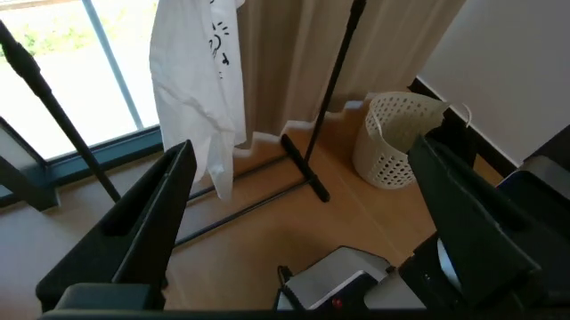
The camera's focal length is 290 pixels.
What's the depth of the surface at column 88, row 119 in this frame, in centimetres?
121.9
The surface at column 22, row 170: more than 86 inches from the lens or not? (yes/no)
No.
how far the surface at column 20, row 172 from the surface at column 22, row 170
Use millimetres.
26
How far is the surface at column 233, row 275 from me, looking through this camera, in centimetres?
109.1
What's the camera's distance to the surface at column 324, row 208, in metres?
1.303
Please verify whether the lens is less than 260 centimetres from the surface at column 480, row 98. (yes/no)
Yes.
